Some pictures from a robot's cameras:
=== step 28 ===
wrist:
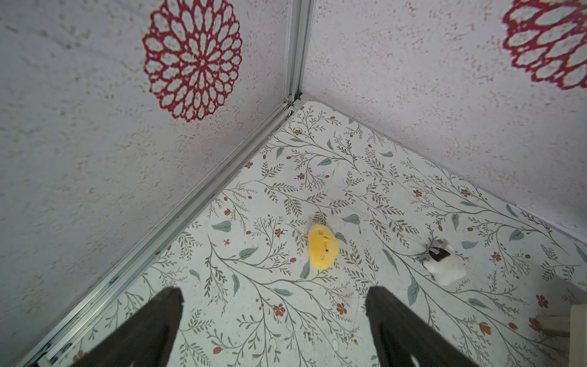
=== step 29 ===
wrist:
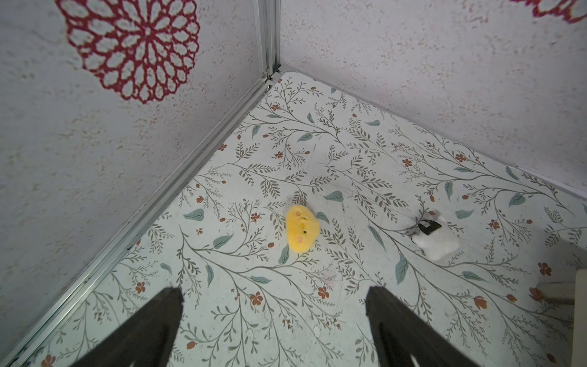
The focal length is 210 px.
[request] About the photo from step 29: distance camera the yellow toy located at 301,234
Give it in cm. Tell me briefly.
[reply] Maybe 28.2 centimetres.
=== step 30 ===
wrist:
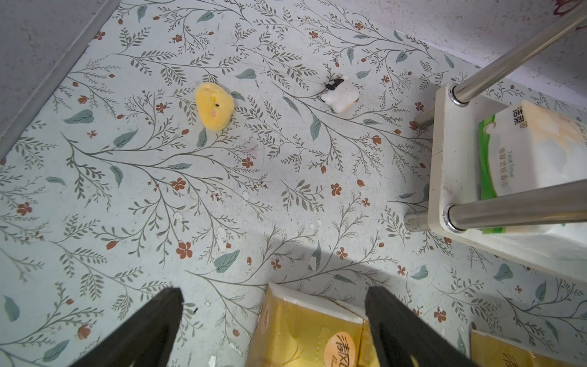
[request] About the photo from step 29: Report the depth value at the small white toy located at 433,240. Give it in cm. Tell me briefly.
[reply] Its depth is about 27.6 centimetres.
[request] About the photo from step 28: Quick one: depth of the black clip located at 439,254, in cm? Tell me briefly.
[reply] Close to 31.3 centimetres.
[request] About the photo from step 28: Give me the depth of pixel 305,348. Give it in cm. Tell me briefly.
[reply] About 27.2 centimetres.
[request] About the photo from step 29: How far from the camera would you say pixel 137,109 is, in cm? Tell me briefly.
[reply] Somewhere near 30.0 centimetres.
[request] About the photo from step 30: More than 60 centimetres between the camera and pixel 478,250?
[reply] No
